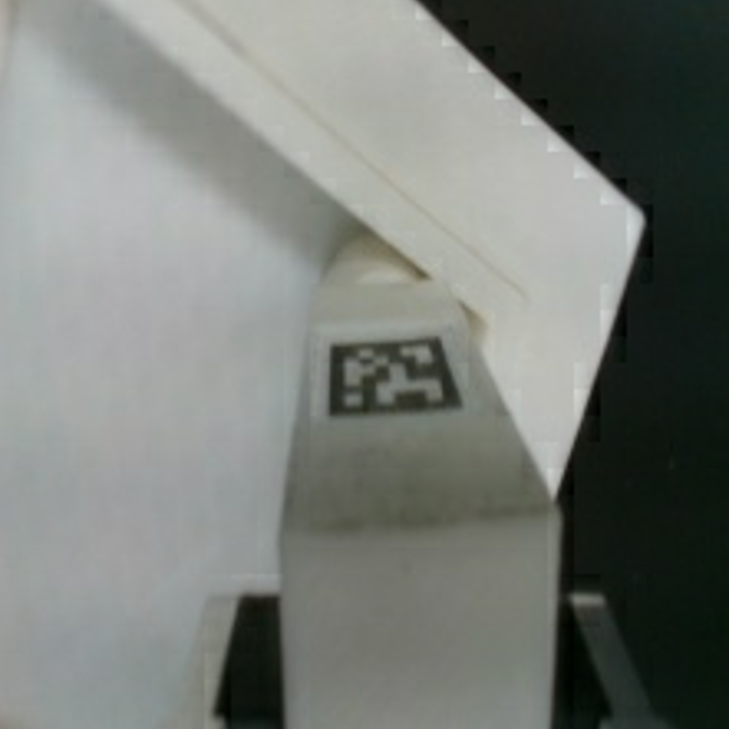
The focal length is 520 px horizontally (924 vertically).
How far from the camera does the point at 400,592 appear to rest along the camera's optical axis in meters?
0.06

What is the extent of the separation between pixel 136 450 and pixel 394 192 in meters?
0.09

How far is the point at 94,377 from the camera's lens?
14.2cm

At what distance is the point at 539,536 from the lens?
61mm

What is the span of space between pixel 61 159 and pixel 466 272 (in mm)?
102

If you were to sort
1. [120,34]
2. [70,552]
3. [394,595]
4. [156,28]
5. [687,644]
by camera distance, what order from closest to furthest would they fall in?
[394,595]
[156,28]
[120,34]
[70,552]
[687,644]

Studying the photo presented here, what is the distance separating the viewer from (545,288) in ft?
0.39

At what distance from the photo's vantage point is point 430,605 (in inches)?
2.43

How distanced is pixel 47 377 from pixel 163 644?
0.177 ft

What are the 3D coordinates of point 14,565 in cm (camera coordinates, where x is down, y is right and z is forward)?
(3.2, -10.0, 15.0)

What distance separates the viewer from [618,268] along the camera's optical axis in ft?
0.39

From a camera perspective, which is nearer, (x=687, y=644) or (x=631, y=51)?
(x=631, y=51)

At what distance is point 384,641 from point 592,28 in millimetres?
115

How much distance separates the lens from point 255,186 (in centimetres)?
13.5

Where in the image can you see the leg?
(397,489)

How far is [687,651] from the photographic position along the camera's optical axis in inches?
6.77

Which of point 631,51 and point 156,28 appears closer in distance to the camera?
point 156,28

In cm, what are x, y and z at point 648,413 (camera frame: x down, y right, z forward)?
(0.8, 8.5, 15.6)
